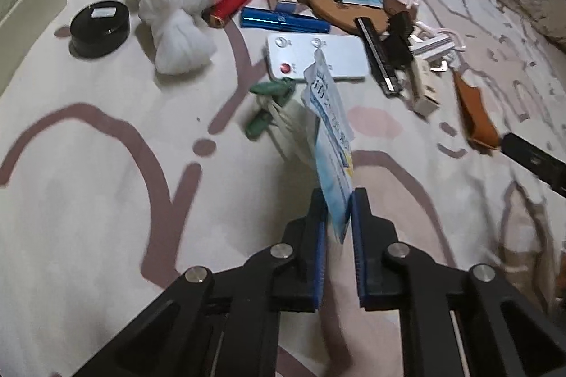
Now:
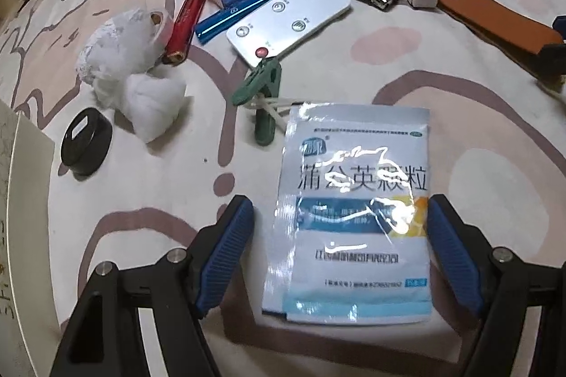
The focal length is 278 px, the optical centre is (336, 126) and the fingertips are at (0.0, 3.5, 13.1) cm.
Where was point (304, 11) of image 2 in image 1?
[332, 59]
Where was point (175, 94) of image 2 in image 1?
[206, 53]
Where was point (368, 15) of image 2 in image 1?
[374, 93]
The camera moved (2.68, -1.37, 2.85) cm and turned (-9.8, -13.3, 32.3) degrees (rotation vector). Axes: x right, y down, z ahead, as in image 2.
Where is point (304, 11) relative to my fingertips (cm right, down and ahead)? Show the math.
In image 1: (332, 59)
Lens distortion: small
Without the rotation = (332, 59) rotated by (9.8, 13.3, -32.3) degrees = (344, 3)
Parallax in x = 344 - 304 = 40 px
Pixels from centre = 344 - 336 = 8 px
Depth = (focal length * move right - pixels from centre * move ahead) / parallax = (278 * 2.68 - 8 * 2.85) / 40 = (745.04 - 22.8) / 40 = 722.24 / 40 = 18.1 cm
Right of the camera ~ -2.3 cm
Down from the camera ~ -8.1 cm
From the fingertips = (right, down, depth) - fingertips = (-2.3, -8.1, 18.1) - (0.0, 3.5, 13.1) = (-2.3, -11.6, 5.0) cm
Would the fingertips close on that exact spot? no
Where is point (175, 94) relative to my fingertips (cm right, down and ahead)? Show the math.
In image 1: (206, 53)
Lens distortion: large, but it mostly cancels out here
Without the rotation = (206, 53) rotated by (9.8, 13.3, -32.3) degrees = (242, 72)
Parallax in x = 242 - 175 = 67 px
Pixels from centre = 242 - 336 = -94 px
Depth = (focal length * move right - pixels from centre * move ahead) / parallax = (278 * 2.68 - (-94) * 2.85) / 67 = (745.04 - (-267.9)) / 67 = 1012.94 / 67 = 15.1 cm
Right of the camera ~ -10.0 cm
Down from the camera ~ -2.0 cm
From the fingertips = (right, down, depth) - fingertips = (-10.0, -2.0, 15.1) - (0.0, 3.5, 13.1) = (-10.0, -5.5, 2.0) cm
Would the fingertips close on that exact spot? no
